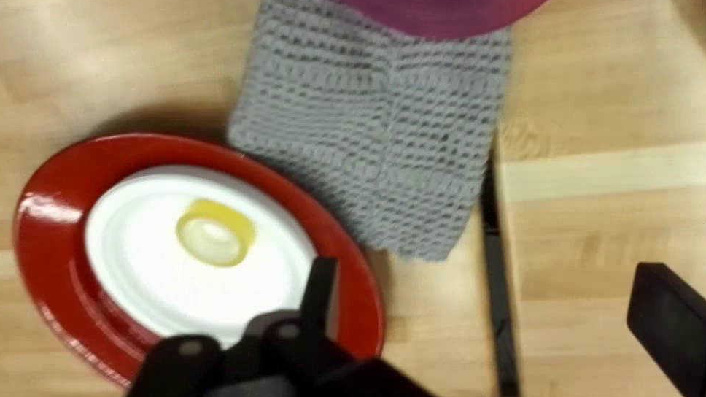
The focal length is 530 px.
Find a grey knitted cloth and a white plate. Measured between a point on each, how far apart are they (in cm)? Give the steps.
Grey knitted cloth: pixel (367, 113), depth ≈ 27.7 cm
White plate: pixel (181, 295), depth ≈ 36.3 cm
Gap across the image ≈ 16.8 cm
Depth gap = 36.3 − 27.7 = 8.6 cm
Distance = √(gap across the image² + depth gap²) = √(16.8² + 8.6²) = 18.9 cm
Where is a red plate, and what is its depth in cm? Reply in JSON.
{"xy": [94, 328], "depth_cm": 38.4}
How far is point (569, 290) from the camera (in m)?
0.350
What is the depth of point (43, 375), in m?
0.455
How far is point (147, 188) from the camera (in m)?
0.297
